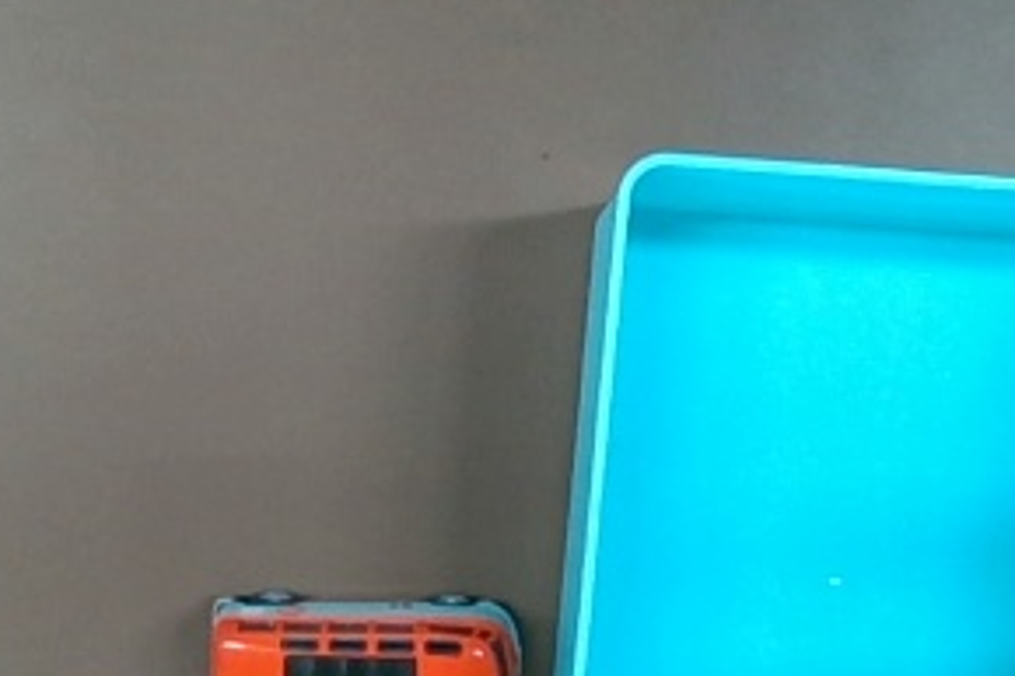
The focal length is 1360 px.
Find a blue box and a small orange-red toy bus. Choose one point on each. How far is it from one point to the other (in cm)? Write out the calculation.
Blue box: at (946, 453), depth ≈ 54.7 cm
Small orange-red toy bus: at (299, 667), depth ≈ 50.9 cm
Offset in the image plane ≈ 27.3 cm
Depth offset = 54.7 − 50.9 = 3.8 cm
Straight-line distance = √(offset in the image plane² + depth offset²) = √(27.3² + 3.8²) = 27.6 cm
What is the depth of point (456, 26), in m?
0.527
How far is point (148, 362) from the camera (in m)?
0.547
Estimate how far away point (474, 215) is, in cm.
53.7
